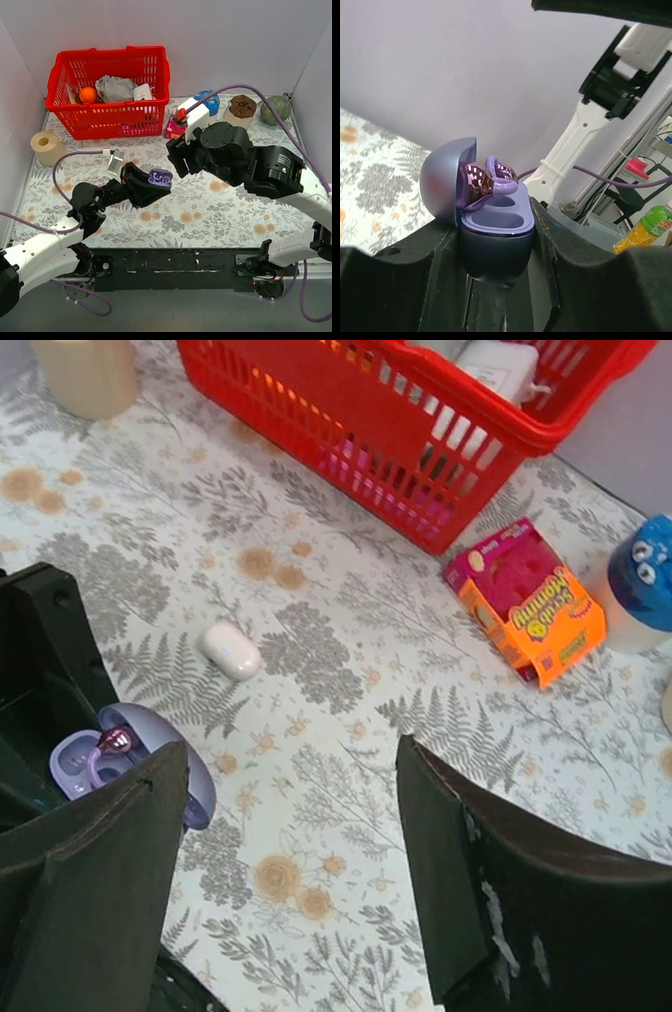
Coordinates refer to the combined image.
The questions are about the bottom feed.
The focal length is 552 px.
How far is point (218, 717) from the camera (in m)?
0.550
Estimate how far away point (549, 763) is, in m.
0.562
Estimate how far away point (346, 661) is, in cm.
57.8
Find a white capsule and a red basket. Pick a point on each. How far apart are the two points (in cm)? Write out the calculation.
White capsule: at (230, 650), depth ≈ 54.7 cm
Red basket: at (409, 424), depth ≈ 47.4 cm
Gap across the image ≈ 25.2 cm
Depth gap = 54.7 - 47.4 = 7.3 cm
Straight-line distance = √(gap across the image² + depth gap²) = √(25.2² + 7.3²) = 26.2 cm
